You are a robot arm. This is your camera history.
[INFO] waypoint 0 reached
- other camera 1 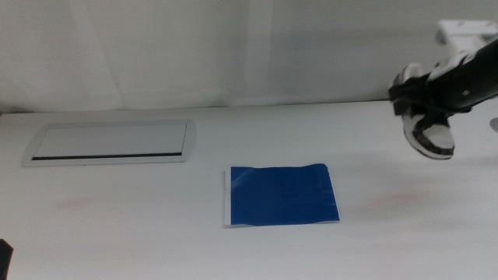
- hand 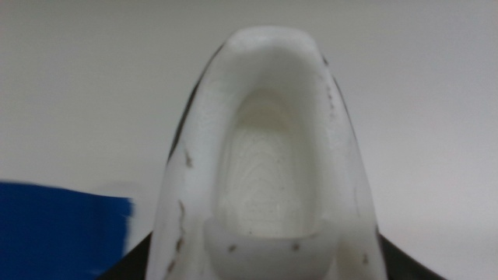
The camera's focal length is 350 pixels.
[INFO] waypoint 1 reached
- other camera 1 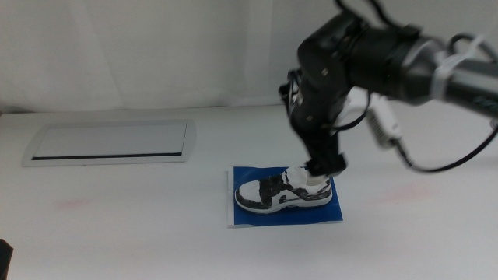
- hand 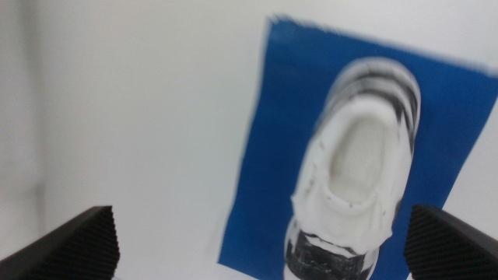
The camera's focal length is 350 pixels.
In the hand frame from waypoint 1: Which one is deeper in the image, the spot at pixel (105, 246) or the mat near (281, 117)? The mat near (281, 117)
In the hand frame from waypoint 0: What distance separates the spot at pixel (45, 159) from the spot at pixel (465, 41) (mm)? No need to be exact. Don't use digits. Three hundred sixty-two millimetres
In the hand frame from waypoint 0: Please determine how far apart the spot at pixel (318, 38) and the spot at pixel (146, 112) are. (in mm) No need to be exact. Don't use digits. One hundred fifty-nine millimetres
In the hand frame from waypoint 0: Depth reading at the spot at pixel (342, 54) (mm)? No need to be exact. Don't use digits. Two hundred eighty-four millimetres
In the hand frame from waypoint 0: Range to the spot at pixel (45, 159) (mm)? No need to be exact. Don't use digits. Three hundred fifteen millimetres
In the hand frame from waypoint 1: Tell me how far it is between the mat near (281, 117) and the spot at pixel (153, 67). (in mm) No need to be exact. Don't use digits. One hundred six millimetres
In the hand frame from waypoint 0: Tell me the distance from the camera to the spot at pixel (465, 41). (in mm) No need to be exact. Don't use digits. Two hundred seventy millimetres
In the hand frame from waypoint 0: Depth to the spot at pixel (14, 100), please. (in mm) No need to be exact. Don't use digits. Three hundred forty-one millimetres
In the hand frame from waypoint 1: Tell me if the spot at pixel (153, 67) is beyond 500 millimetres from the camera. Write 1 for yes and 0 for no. 0
